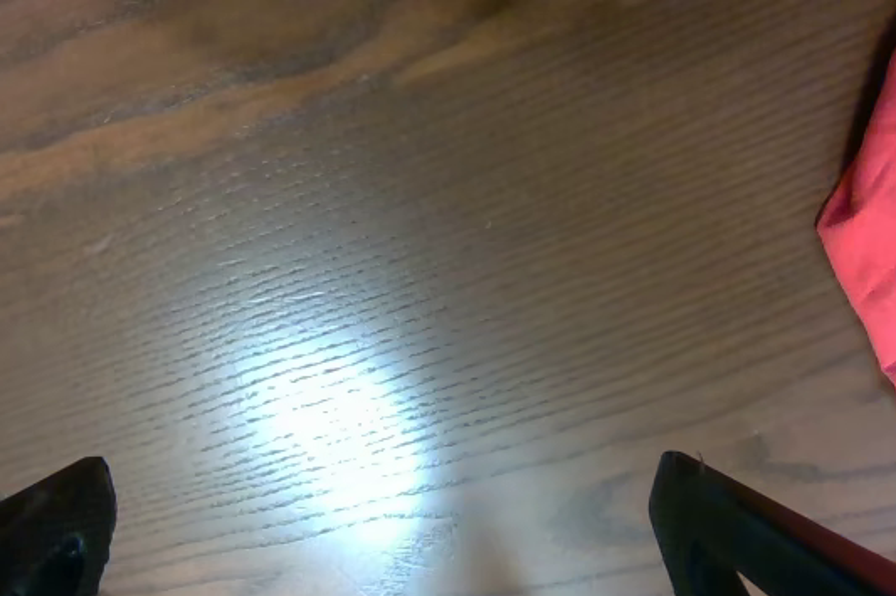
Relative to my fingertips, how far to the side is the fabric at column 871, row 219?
It's 17.6 cm to the right.
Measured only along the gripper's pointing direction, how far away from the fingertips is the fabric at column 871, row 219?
11.8 cm forward.
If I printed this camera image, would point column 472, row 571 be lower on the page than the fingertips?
Yes.
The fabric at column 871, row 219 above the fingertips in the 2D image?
Yes.
